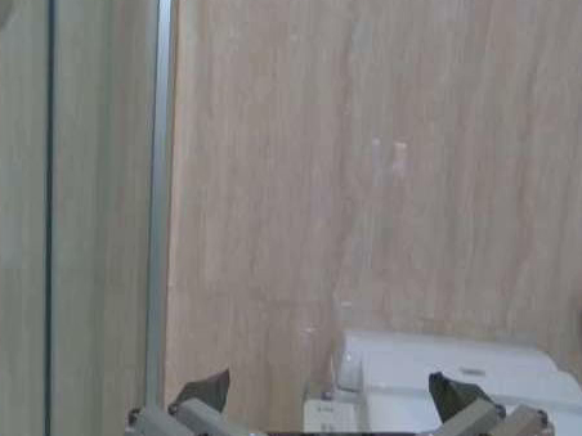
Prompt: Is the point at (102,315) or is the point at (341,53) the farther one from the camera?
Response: point at (341,53)

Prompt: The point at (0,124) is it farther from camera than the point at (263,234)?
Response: No.

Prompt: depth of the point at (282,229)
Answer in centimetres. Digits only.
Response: 91.7

